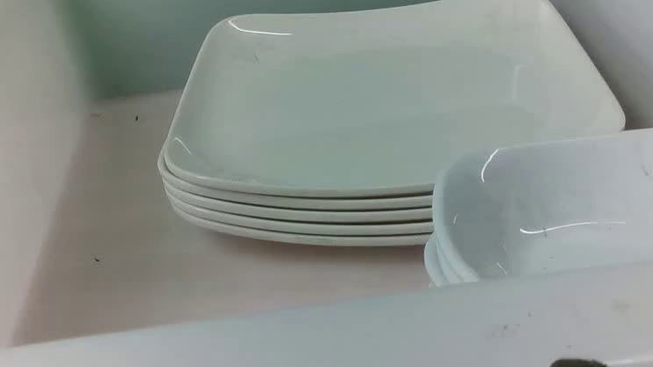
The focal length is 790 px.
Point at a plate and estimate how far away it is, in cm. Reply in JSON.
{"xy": [338, 101], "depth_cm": 49.8}
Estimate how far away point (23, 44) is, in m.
0.491
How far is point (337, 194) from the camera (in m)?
0.379
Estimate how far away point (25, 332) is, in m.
0.400
